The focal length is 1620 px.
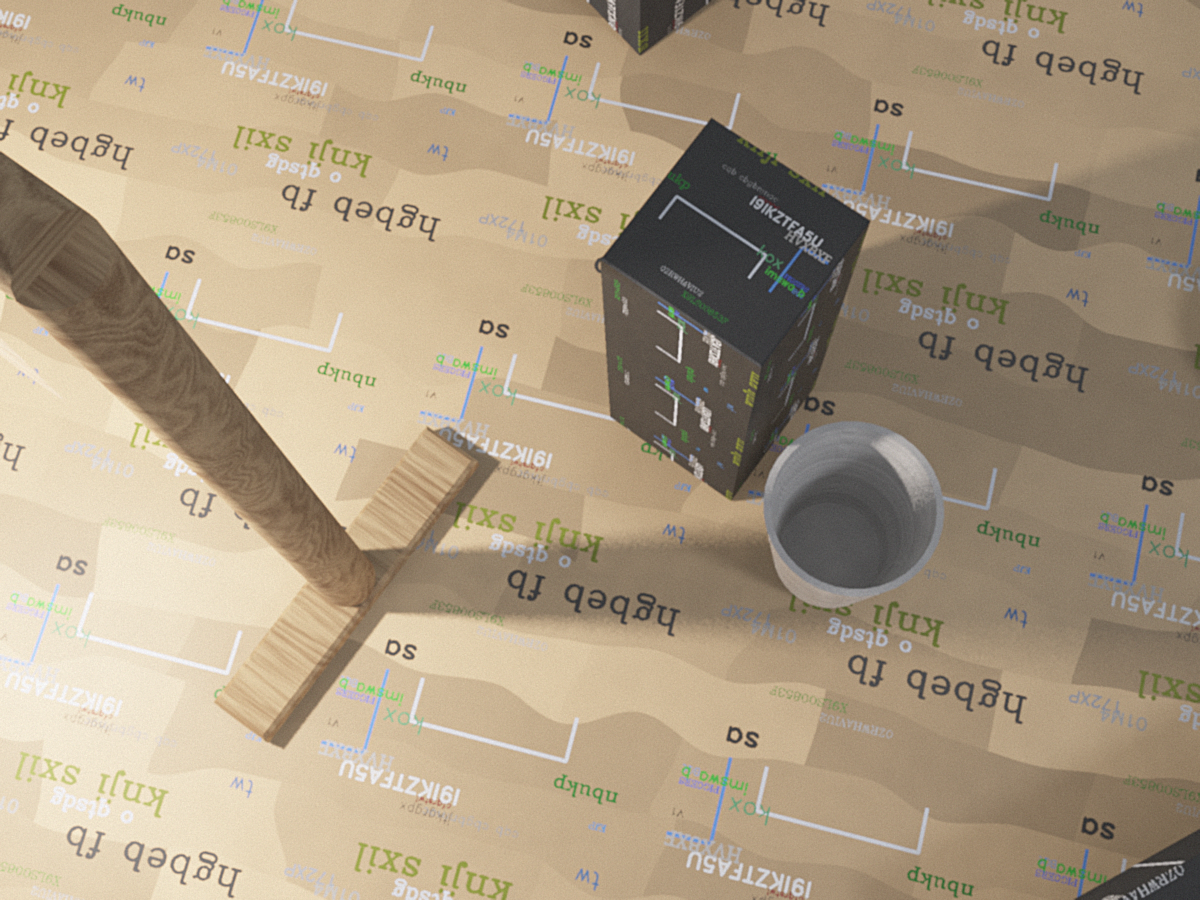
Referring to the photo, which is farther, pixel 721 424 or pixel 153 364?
pixel 721 424

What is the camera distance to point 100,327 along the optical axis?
38.5 centimetres

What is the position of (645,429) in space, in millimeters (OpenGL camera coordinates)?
(21, 9, -751)

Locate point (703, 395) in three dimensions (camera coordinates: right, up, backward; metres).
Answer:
(0.041, 0.022, -0.645)

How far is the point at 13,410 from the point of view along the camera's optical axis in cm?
78.4

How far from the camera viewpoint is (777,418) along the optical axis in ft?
2.357

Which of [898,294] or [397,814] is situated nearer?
[397,814]

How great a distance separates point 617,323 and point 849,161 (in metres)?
0.228

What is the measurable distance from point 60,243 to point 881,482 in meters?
0.428

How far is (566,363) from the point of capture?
784 millimetres

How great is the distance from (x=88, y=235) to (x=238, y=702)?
0.396 m

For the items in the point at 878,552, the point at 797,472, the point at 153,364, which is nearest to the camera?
the point at 153,364

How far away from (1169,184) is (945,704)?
0.284m

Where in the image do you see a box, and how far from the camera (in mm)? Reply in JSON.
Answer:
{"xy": [724, 305], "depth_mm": 578}

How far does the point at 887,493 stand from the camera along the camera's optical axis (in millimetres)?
719

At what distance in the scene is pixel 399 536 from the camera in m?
0.751

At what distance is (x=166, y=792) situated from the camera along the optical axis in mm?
734

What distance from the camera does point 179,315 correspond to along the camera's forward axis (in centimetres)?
79.5
